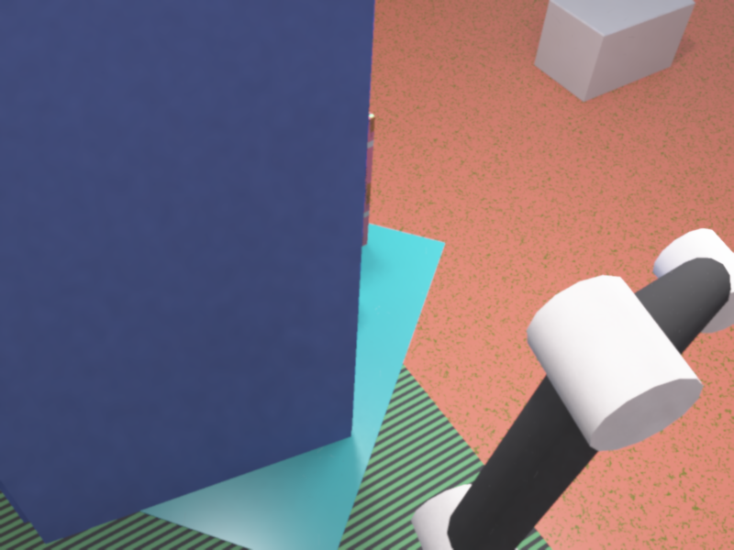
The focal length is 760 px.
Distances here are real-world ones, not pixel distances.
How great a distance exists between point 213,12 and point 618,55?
2.03 m

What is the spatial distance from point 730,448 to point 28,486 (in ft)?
4.39

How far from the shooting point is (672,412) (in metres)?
0.33

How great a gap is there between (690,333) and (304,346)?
0.29 metres

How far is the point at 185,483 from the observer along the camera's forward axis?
2.206 feet

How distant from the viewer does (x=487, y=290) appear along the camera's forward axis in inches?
68.07

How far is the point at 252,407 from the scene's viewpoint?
62.7 cm

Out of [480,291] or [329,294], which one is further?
[480,291]

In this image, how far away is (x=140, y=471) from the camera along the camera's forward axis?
62.9cm

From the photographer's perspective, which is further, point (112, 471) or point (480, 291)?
point (480, 291)

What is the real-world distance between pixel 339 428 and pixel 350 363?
10.3 cm

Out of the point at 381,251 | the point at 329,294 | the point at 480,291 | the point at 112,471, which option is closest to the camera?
the point at 329,294

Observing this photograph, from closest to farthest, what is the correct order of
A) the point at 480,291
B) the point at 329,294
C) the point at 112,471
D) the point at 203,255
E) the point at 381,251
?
the point at 203,255 → the point at 329,294 → the point at 112,471 → the point at 381,251 → the point at 480,291

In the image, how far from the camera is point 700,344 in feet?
5.42

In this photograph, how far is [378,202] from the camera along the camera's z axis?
1907mm

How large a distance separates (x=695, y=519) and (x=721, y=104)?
4.460ft

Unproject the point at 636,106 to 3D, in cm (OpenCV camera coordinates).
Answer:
(78.9, -49.3, 222.2)

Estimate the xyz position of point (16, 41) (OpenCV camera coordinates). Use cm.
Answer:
(-15.6, -10.4, 33.6)

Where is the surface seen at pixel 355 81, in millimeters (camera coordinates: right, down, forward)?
(-6, -109, 426)

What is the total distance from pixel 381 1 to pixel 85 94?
2.35m

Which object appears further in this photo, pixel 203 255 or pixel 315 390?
pixel 315 390

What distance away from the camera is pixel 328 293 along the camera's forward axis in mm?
557

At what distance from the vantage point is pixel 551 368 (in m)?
0.34
